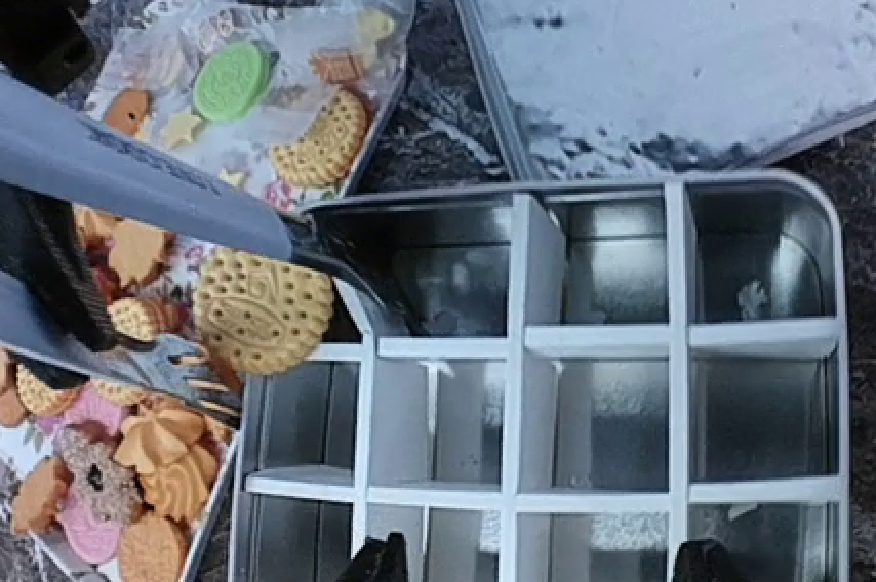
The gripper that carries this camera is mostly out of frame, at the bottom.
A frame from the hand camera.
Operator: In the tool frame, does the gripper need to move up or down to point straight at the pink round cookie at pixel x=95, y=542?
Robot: down
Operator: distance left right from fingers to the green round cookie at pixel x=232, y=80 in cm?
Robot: left: 15.5
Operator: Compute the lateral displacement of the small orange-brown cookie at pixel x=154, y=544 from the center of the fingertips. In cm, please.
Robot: left: 16.4
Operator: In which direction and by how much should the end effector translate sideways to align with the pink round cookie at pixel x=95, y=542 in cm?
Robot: left: 20.5
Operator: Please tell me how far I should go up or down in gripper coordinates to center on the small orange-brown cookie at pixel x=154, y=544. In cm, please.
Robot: down: 14.5
